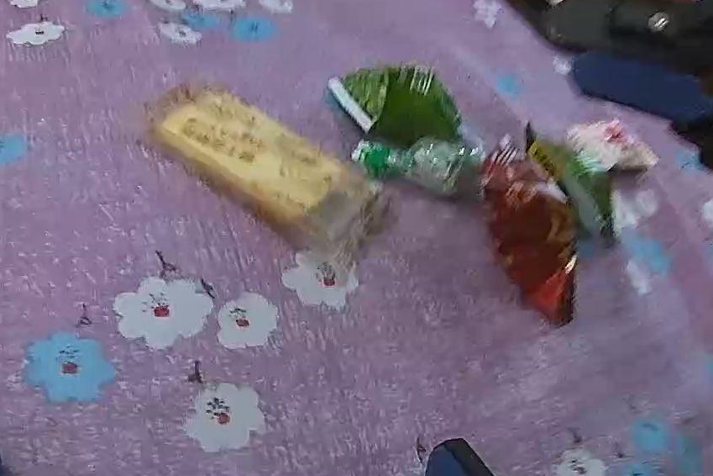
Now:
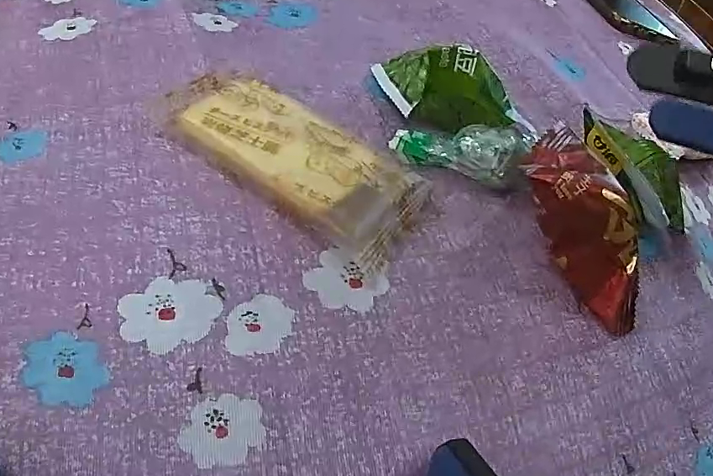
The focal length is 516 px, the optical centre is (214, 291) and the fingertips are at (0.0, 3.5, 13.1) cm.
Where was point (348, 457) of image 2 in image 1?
[337, 435]
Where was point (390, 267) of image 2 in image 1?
[358, 267]
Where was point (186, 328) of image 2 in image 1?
[181, 324]
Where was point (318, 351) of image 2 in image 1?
[302, 343]
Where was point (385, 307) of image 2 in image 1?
[357, 302]
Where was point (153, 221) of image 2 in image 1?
[139, 225]
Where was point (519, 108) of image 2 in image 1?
[467, 123]
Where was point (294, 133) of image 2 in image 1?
[266, 144]
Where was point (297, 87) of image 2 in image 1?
[260, 100]
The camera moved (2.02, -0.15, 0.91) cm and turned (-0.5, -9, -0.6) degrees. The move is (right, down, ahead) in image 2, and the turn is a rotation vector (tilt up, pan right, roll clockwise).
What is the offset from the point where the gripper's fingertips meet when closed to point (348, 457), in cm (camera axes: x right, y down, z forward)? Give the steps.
Same point in image 1: (337, 435)
Lens distortion: small
Corrected for the turn = (337, 435) rotated by (0.5, 9, 0.6) degrees = (425, 439)
Disparity in x = 425 - 348 = 77 px
Pixels from centre = 425 - 214 = 211 px
Depth = (focal length × move right - pixels from centre × move ahead) / disparity = (516 × 2.02 - 211 × 0.91) / 77 = (1042.32 - 192.01) / 77 = 850.31 / 77 = 11.0 cm
Right of the camera ≈ 3.0 cm
Down from the camera ≈ 3.7 cm
Offset = (right, down, depth) - fingertips = (3.0, 3.7, 11.0) - (0.0, 3.5, 13.1) = (3.0, 0.2, -2.1) cm
Would closing now pinch that exact spot? maybe
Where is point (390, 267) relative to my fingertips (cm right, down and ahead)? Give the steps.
Same point in image 1: (358, 267)
Lens distortion: small
Corrected for the turn = (358, 267) rotated by (0.5, 9, 0.6) degrees = (451, 263)
Disparity in x = 451 - 390 = 61 px
Pixels from centre = 451 - 214 = 237 px
Depth = (focal length × move right - pixels from centre × move ahead) / disparity = (516 × 2.02 - 237 × 0.91) / 61 = (1042.32 - 215.67) / 61 = 826.65 / 61 = 13.6 cm
Right of the camera ≈ 4.8 cm
Down from the camera ≈ -0.6 cm
Offset = (right, down, depth) - fingertips = (4.8, -0.6, 13.6) - (0.0, 3.5, 13.1) = (4.8, -4.1, 0.5) cm
Would closing now pinch that exact spot? no
